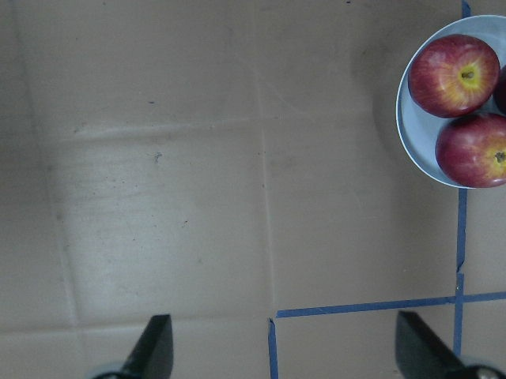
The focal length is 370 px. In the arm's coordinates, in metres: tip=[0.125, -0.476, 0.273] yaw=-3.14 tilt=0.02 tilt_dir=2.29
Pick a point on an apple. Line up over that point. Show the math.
Apple: pixel (454, 74)
Going straight down, the gripper lands at: (263, 211)
Gap right in the picture ~ 0.175 m
Gap up in the picture ~ 0.139 m
Picture right, in the arm's axes = (cos(yaw), sin(yaw)) = (cos(-3.14), sin(-3.14)) = (-1.000, -0.002)
Picture up, in the arm's axes = (-sin(yaw), cos(yaw)) = (0.002, -1.000)
Move = gap right * picture right + gap up * picture up = 0.175 * (-1.000, -0.002) + 0.139 * (0.002, -1.000) = (-0.175, -0.139) m
Goal = tip + move = (0.125, -0.476) + (-0.175, -0.139) = (-0.050, -0.615) m
Length of the move = sqrt((-0.175)**2 + (-0.139)**2) = 0.223 m
Lined up before the move (within 0.02 m)? 0.223 >= 0.02, so no
